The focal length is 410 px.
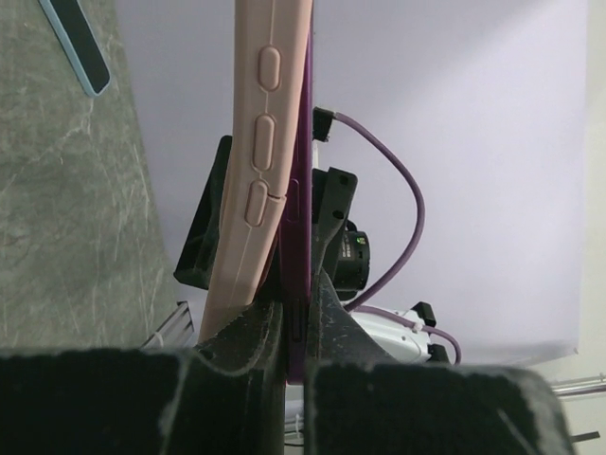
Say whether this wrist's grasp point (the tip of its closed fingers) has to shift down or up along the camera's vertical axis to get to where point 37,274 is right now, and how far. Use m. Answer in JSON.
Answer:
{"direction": "down", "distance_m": 0.030}

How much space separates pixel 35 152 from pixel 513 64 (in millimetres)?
807

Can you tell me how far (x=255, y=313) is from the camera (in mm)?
100

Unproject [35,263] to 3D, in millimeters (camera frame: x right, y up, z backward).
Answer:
(-275, -37, -428)

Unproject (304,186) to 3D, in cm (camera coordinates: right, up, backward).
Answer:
(0.1, 1.0, -10.5)

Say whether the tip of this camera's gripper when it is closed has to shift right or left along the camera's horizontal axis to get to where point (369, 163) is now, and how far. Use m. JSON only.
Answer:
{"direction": "right", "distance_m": 0.130}

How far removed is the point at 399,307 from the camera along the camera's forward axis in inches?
34.29

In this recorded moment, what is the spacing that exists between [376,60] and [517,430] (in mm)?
807

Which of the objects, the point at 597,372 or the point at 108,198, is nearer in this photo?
the point at 108,198

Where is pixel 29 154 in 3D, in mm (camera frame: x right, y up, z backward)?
(-291, 78, -446)

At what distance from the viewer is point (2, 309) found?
0.376 metres

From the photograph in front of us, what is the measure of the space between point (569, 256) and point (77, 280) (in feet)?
3.114

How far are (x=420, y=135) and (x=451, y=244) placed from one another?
0.237 m

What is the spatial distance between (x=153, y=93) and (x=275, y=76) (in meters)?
0.767

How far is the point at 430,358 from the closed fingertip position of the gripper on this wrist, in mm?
368

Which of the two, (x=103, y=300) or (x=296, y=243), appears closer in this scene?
(x=296, y=243)

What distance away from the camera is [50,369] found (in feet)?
0.113

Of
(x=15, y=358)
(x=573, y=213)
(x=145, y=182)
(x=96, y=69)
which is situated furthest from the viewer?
(x=573, y=213)

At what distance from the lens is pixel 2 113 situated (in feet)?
1.357

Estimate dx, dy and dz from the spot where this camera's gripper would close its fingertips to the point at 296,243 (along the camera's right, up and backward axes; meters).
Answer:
(-0.002, 0.014, 0.039)

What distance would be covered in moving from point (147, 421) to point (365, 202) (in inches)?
30.97

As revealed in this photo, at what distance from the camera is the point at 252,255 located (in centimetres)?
10.2

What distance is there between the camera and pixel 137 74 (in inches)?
29.92

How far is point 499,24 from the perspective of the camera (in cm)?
75.7

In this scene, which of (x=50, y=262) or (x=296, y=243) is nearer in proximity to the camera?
(x=296, y=243)

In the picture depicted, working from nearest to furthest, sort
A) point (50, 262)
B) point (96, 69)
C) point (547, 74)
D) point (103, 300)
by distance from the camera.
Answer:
point (50, 262) → point (103, 300) → point (96, 69) → point (547, 74)

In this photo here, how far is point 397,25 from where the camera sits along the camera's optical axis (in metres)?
0.746
